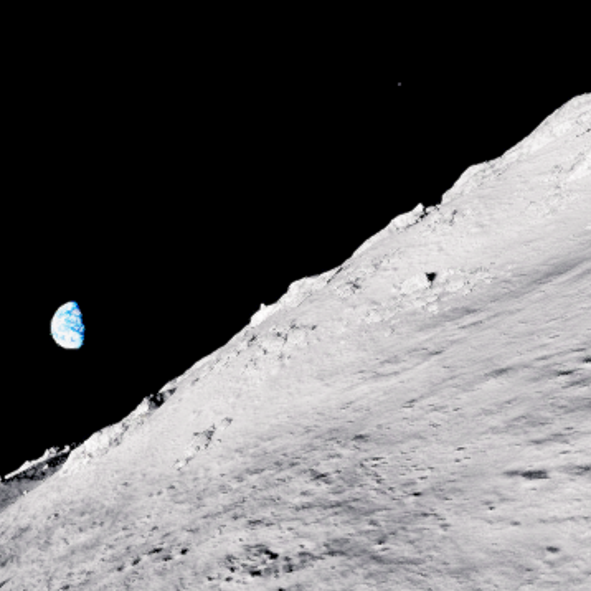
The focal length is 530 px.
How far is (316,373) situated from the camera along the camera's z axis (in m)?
39.7

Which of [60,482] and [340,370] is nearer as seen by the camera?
[340,370]

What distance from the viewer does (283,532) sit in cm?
1821

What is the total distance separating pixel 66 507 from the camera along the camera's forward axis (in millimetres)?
45138

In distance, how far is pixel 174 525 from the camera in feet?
88.4

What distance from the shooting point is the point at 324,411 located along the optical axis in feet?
103

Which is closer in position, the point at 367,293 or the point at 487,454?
the point at 487,454

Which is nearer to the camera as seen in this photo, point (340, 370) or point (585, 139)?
point (340, 370)

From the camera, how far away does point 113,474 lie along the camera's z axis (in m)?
46.8

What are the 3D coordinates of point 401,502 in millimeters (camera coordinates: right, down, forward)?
(3264, 6319, 15935)

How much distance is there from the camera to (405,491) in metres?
16.5

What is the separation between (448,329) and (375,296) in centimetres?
1446

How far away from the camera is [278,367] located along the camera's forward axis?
148 ft

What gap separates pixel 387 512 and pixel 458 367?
10.6 meters

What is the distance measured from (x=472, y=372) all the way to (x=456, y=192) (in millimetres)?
48769

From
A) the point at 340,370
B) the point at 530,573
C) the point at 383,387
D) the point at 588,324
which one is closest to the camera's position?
the point at 530,573

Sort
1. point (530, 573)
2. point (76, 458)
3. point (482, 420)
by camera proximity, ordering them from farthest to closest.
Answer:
1. point (76, 458)
2. point (482, 420)
3. point (530, 573)

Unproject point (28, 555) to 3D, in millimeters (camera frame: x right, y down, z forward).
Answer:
(-18643, 18318, 37523)

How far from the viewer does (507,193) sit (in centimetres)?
5296

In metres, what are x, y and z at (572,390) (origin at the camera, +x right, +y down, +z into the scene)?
(8.89, 3.07, 16.67)

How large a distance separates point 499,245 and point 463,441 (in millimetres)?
30314

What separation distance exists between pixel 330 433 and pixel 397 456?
7.54 m

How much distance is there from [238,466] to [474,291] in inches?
807
